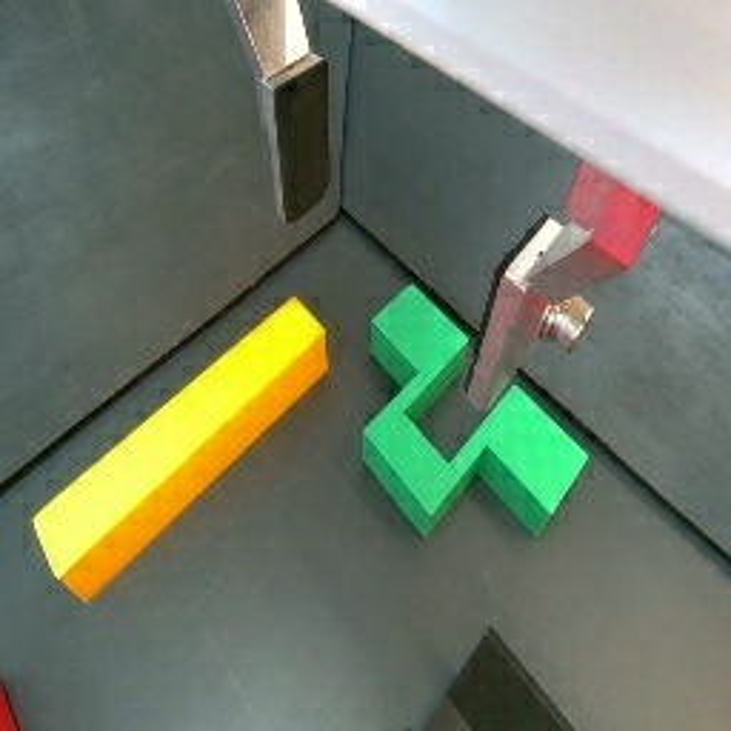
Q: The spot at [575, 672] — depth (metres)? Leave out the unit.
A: 0.256
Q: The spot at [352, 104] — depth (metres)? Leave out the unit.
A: 0.425
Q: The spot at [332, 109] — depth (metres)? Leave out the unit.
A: 0.418
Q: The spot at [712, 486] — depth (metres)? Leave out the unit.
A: 0.283
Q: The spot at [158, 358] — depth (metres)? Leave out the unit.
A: 0.351
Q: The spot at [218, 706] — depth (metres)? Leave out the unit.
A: 0.248
